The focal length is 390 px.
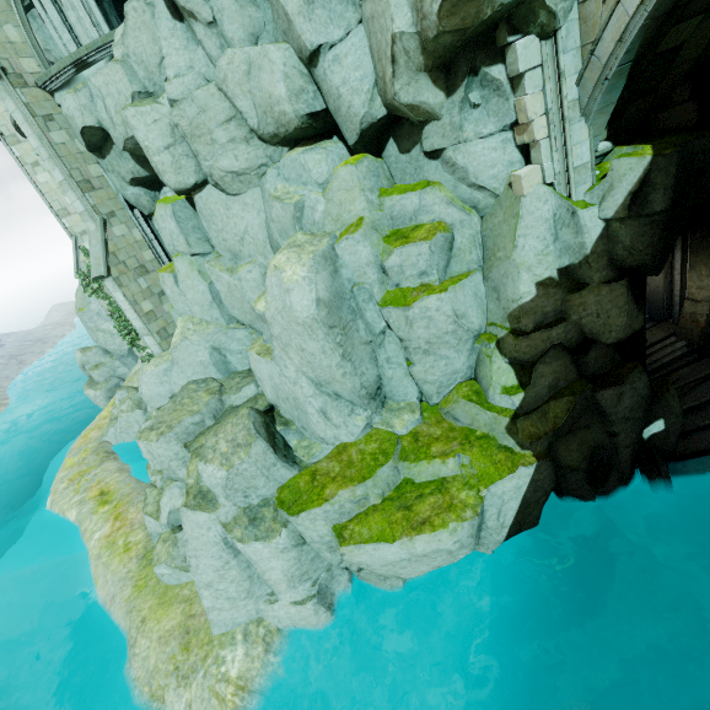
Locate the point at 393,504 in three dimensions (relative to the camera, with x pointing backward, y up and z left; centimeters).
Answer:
(-953, -364, -95)

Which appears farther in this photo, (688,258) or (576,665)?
(688,258)

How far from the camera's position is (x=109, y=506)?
17.5 meters

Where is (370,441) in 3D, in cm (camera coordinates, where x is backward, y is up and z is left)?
(-1042, -230, -42)

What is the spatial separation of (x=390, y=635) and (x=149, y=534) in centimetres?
1002

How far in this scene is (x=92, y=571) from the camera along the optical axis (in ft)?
49.0

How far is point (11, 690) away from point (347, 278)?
17.7m

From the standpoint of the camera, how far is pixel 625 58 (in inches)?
259

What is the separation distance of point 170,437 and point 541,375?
10.5m

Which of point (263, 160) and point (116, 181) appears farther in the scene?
point (116, 181)

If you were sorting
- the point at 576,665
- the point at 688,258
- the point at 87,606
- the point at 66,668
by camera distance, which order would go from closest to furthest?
the point at 576,665, the point at 688,258, the point at 66,668, the point at 87,606

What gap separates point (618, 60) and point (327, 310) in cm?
700

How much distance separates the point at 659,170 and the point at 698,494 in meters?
8.21

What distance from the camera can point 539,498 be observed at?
31.6ft

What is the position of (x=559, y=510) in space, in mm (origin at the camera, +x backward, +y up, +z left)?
(-11048, -4422, -5820)

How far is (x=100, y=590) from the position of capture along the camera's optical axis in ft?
45.6

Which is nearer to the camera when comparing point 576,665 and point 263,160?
point 576,665

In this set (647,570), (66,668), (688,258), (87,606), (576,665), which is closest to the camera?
(576,665)

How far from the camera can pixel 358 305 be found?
408 inches

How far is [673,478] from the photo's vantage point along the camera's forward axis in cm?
1025

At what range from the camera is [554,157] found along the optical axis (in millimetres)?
7911

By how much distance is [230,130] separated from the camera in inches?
427

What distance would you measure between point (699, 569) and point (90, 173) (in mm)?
21437
